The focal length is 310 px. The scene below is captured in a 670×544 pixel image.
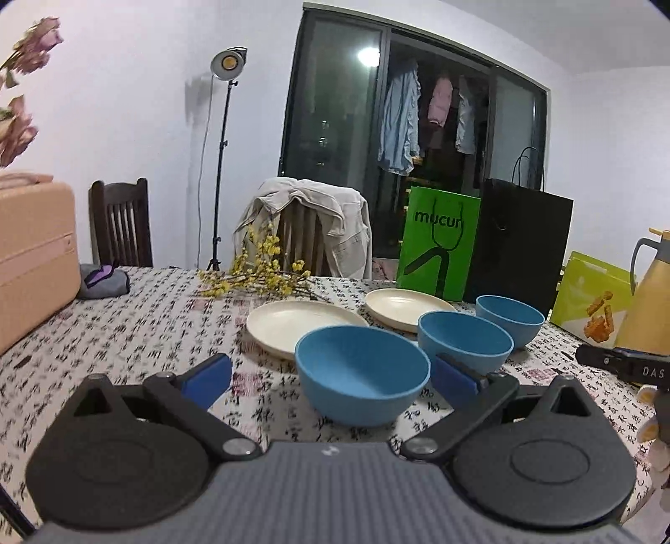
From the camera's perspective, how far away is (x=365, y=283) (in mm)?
849

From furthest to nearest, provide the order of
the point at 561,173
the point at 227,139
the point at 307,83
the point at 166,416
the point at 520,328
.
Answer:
the point at 561,173, the point at 307,83, the point at 227,139, the point at 520,328, the point at 166,416

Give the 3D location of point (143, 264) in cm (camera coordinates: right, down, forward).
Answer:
(-78.7, -5.8, 113.4)

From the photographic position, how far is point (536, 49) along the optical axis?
195.1 centimetres

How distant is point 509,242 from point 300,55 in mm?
2019

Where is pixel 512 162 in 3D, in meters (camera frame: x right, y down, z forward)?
(1.661, -1.071, 2.403)

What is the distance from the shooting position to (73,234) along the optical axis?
0.45m

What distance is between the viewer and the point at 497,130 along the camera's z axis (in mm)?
2273

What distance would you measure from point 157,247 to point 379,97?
5.966 feet

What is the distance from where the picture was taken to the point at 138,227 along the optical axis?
108.3 centimetres

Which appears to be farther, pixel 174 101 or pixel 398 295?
pixel 174 101

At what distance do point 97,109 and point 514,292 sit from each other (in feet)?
4.35

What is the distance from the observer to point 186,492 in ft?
0.14

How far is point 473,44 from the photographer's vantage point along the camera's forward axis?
1.91 metres

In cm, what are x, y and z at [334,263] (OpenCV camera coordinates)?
(0.9, -6.8, 144.5)

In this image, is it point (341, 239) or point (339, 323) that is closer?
point (339, 323)

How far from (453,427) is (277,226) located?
1.37 metres

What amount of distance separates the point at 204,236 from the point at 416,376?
1774mm

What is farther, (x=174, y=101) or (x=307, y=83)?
(x=307, y=83)

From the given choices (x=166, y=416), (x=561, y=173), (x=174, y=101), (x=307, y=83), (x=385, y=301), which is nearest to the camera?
(x=166, y=416)

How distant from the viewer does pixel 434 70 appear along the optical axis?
2483mm

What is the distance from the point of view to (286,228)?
4.657 feet

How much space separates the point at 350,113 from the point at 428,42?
1038 mm
